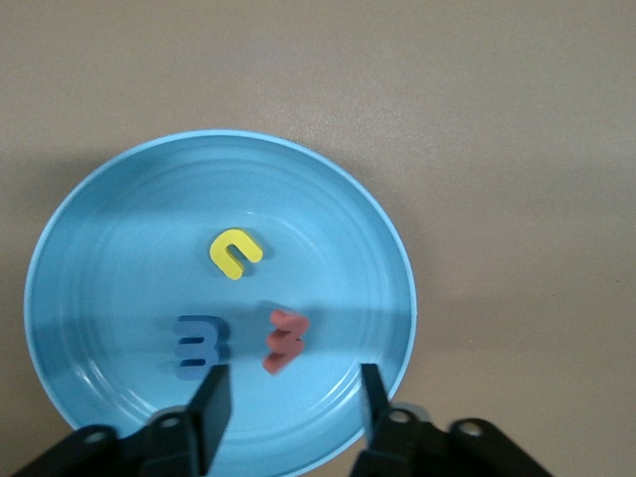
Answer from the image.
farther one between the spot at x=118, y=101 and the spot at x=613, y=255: spot at x=613, y=255
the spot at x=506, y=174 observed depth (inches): 8.7
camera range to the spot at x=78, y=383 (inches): 8.0
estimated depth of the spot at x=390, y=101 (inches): 8.1
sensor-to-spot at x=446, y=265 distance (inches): 9.0
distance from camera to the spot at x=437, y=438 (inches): 4.3
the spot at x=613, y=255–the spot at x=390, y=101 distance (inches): 6.7
